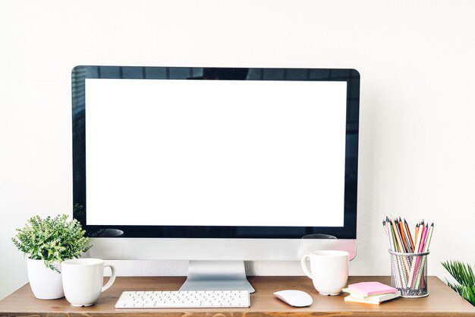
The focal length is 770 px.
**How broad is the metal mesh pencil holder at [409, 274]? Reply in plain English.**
From the image, the width of the metal mesh pencil holder at [409, 274] is estimated at 8 cm.

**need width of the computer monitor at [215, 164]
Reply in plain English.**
The real-world width of the computer monitor at [215, 164] is close to 64 cm.

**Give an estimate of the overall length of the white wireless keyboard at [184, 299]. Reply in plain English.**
Along its longest axis, the white wireless keyboard at [184, 299] measures 27 cm.

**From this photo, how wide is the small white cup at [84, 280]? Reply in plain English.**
The breadth of the small white cup at [84, 280] is about 11 cm.

